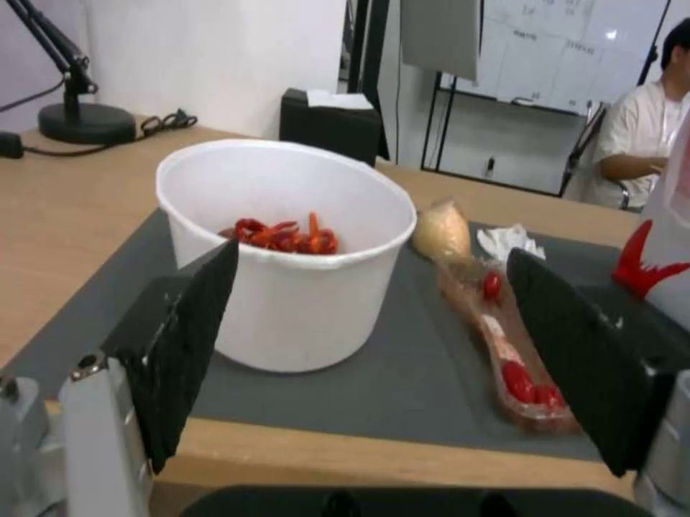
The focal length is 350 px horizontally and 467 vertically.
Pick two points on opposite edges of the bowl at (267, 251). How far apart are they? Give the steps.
True span ≈ 21.7 cm
Opposite edges: (232, 358), (303, 146)
Span in pixels = √((303 - 232)² + (358 - 146)²) = 224 px
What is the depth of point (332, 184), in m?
0.412
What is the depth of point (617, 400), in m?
0.078
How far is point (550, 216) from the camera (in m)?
0.749
